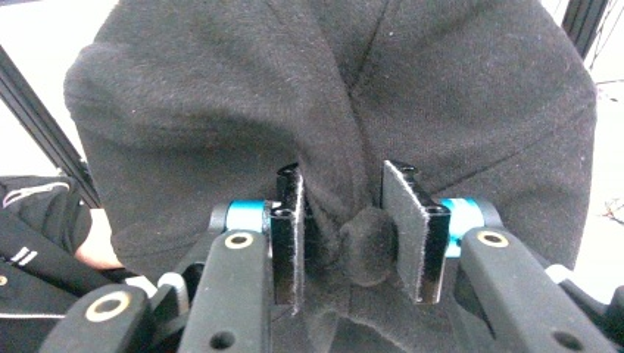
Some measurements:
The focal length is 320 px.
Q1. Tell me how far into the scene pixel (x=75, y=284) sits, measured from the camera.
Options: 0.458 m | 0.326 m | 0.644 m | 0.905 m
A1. 0.458 m

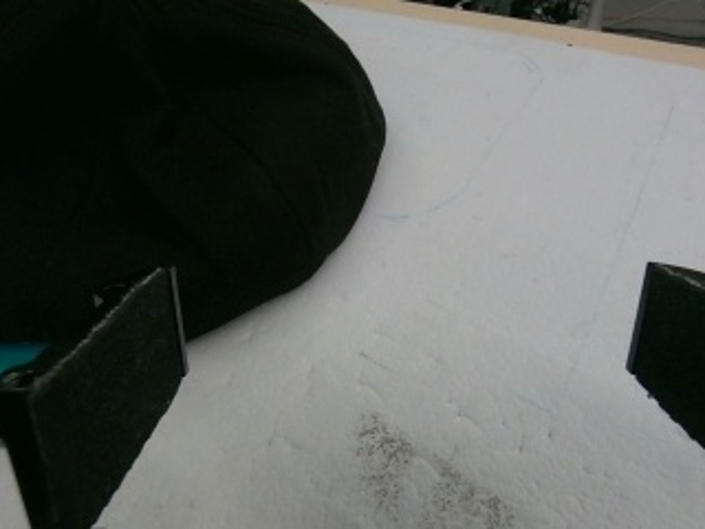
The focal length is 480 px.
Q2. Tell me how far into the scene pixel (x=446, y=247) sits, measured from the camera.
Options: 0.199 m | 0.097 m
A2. 0.199 m

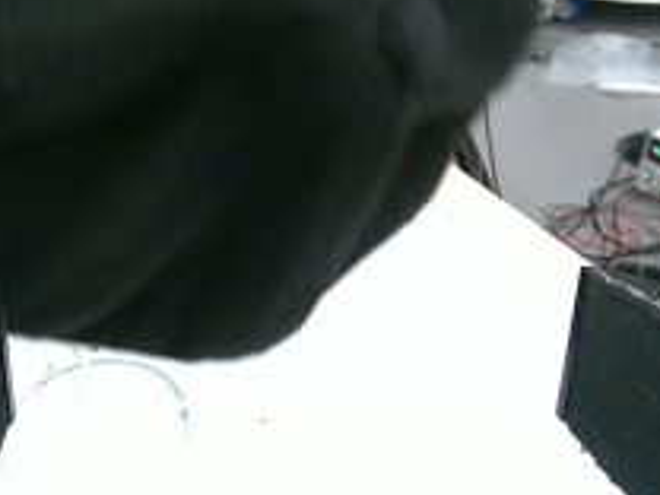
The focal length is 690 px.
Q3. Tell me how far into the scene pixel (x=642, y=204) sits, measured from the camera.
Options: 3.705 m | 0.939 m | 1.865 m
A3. 1.865 m

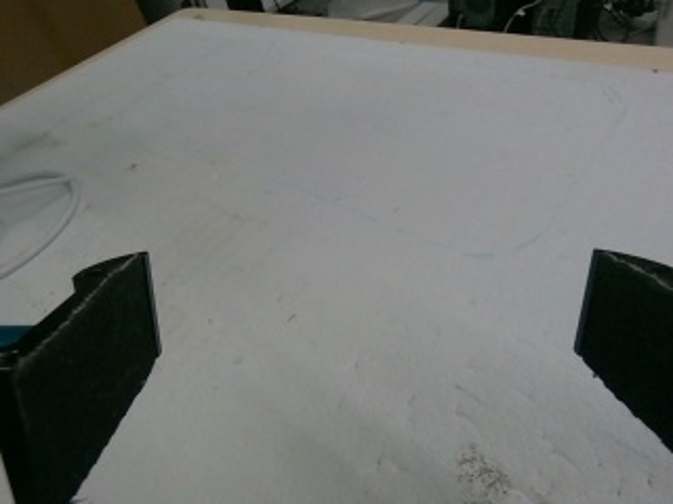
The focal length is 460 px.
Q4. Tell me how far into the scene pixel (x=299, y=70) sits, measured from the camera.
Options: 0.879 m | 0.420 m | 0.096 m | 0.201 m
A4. 0.420 m

